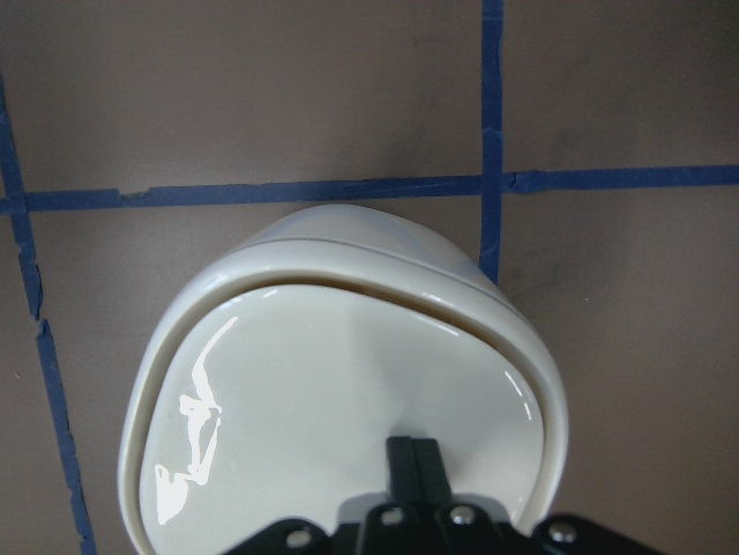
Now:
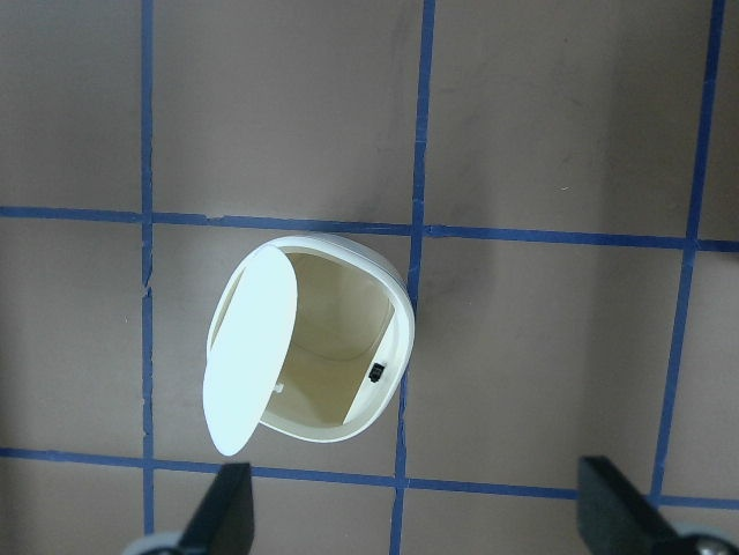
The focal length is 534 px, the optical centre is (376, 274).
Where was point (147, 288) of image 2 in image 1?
[40, 321]
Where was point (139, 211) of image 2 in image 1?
[2, 193]
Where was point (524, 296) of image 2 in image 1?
[678, 280]
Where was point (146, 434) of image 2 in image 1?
[82, 538]
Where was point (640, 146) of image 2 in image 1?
out of view
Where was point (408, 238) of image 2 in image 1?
[477, 199]
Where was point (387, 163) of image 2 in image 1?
[433, 66]
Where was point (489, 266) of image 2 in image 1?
[618, 235]
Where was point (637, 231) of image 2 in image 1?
out of view
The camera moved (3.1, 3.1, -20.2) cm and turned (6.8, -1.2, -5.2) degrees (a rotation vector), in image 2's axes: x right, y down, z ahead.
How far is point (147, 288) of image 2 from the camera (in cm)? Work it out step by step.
Match in image 1: (40, 321)
Lens distortion: small
With the camera's turn undone = (40, 321) rotated by (-6.8, 1.2, 5.2) degrees = (45, 354)
Shift in x = 45 - 147 = -102 px
Pixels from centre = 45 - 376 = -331 px
Depth = (focal length × move right - pixels from centre × move ahead) / shift = (534 × 3.1 - (-331) × (-20.2)) / (-102) = (1655.4 - 6686.2) / (-102) = -5030.8 / (-102) = 49.3 cm
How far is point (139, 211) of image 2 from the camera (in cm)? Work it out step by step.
Match in image 1: (2, 193)
Lens distortion: small
With the camera's turn undone = (2, 193) rotated by (-6.8, 1.2, 5.2) degrees = (29, 226)
Shift in x = 29 - 139 = -110 px
Pixels from centre = 29 - 376 = -347 px
Depth = (focal length × move right - pixels from centre × move ahead) / shift = (534 × 3.1 - (-347) × (-20.2)) / (-110) = (1655.4 - 7009.4) / (-110) = -5354 / (-110) = 48.7 cm
